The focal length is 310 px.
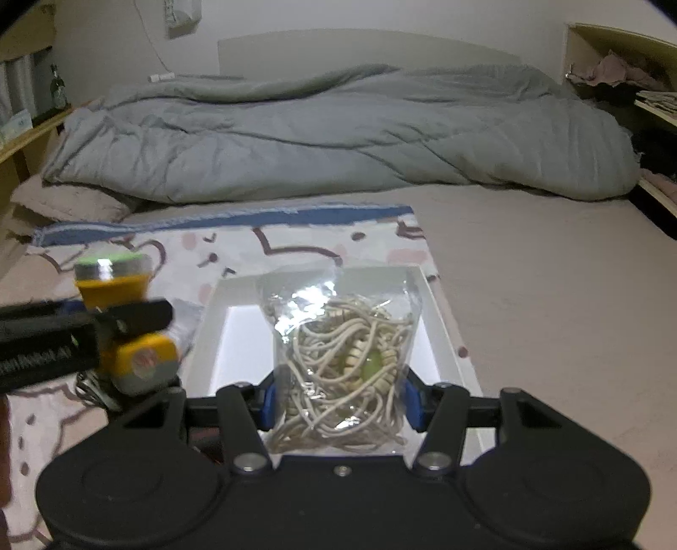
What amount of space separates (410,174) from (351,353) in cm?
66.0

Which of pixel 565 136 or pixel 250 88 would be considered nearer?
pixel 565 136

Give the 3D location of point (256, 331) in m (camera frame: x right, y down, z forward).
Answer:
(-0.116, 0.050, 0.399)

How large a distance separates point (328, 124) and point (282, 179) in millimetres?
178

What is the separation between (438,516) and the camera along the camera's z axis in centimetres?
4.1

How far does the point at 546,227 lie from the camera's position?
1.949ft

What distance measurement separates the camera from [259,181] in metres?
0.660

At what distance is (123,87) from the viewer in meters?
0.702

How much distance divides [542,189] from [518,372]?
2.111 ft

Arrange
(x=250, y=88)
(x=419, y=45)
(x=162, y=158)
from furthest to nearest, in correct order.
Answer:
(x=419, y=45) > (x=250, y=88) > (x=162, y=158)

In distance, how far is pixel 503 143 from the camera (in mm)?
660

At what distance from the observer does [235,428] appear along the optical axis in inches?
2.67

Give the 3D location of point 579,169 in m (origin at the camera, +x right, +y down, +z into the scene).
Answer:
(0.658, -0.346, 0.654)

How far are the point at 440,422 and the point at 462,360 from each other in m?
0.281

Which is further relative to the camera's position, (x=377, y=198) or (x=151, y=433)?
(x=377, y=198)

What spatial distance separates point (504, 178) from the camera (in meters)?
0.693

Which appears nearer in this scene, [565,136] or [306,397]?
[306,397]

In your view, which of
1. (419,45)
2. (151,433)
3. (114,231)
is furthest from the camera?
(419,45)

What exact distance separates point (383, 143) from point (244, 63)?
0.728 m

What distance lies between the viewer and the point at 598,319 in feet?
1.306

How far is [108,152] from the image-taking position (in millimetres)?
571

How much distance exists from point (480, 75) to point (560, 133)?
33.0cm

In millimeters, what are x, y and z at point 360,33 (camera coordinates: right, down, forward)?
(54, -936, 850)
